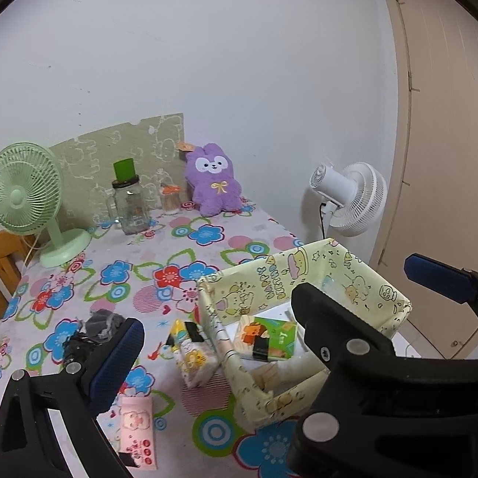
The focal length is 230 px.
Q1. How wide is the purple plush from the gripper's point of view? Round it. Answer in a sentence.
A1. The purple plush is approximately 12 centimetres in width.

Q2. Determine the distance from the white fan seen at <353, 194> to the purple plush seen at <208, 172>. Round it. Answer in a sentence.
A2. The distance of the white fan seen at <353, 194> from the purple plush seen at <208, 172> is about 49 centimetres.

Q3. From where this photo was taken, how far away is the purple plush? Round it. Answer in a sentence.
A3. The range from the camera to the purple plush is 57 centimetres.

